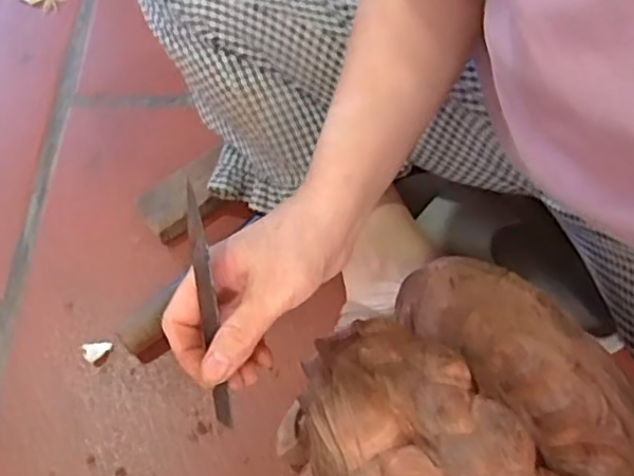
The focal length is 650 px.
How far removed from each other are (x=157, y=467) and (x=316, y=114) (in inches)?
13.11

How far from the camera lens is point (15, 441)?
561 mm

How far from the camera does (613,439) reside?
1.188 feet

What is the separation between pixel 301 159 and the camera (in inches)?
22.25

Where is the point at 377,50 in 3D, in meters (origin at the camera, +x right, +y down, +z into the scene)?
(0.035, -0.110, 0.380)

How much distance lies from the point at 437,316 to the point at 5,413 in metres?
0.402

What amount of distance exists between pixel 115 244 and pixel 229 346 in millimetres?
332

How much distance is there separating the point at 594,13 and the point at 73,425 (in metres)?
0.520

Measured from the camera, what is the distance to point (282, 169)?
1.898 ft

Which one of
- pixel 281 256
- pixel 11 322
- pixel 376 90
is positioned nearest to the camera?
pixel 281 256

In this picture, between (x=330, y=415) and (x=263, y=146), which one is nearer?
(x=330, y=415)

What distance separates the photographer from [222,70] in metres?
0.552

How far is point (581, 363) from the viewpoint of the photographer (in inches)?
14.45

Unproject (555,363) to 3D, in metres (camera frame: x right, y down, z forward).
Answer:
(0.136, 0.071, 0.374)

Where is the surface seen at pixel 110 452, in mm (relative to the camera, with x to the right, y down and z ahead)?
(-179, 186, 555)

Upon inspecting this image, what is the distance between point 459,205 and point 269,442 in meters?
0.272

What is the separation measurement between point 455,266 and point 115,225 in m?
0.364

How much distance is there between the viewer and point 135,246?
64.3cm

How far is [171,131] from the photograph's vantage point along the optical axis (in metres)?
0.699

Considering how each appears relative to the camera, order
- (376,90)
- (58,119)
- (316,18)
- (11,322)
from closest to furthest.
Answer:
(376,90) < (316,18) < (11,322) < (58,119)

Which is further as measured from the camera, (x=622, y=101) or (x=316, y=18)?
(x=316, y=18)

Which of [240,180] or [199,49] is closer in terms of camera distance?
[199,49]

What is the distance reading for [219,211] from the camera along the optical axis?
0.654m
